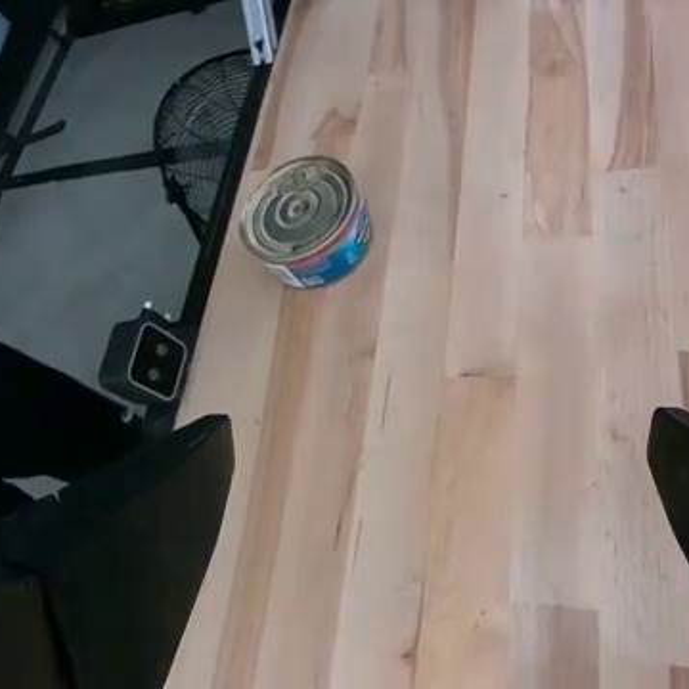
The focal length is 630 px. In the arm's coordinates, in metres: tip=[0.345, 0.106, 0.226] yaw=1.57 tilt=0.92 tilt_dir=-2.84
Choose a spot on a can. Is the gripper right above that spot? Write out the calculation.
Can: at (305, 219)
Where the gripper would land: (594, 596)
Offset right in the picture: about -0.146 m
Offset up in the picture: about 0.233 m
Picture right, in the arm's axes = (cos(yaw), sin(yaw)) = (cos(1.57), sin(1.57)) = (0.001, 1.000)
Picture up, in the arm's axes = (-sin(yaw), cos(yaw)) = (-1.000, 0.001)
Move = offset right * picture right + offset up * picture up = -0.146 * (0.001, 1.000) + 0.233 * (-1.000, 0.001) = (-0.233, -0.146) m
Goal = tip + move = (0.345, 0.106) + (-0.233, -0.146) = (0.112, -0.040) m
Length of the move = sqrt((-0.233)^2 + (-0.146)^2) = 0.275 m
Lined up (within 0.02 m)? 0.275 >= 0.02, so no
